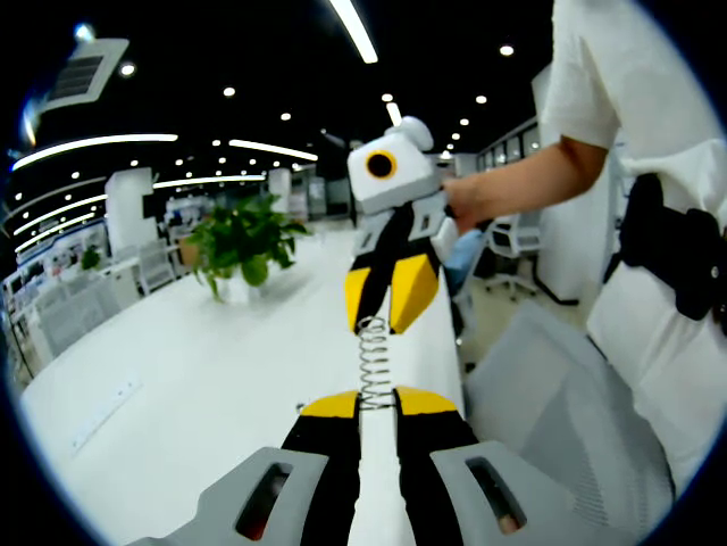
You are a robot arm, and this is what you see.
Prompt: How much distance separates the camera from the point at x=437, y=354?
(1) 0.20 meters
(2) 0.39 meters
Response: 2

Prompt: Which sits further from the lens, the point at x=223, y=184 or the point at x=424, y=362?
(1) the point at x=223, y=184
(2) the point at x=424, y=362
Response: 1

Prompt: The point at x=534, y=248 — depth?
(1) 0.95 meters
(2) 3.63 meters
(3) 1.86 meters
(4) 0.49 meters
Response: 3

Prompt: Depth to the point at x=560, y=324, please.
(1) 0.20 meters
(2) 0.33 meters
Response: 1

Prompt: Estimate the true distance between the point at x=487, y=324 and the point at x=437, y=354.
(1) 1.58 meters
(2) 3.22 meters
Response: 1

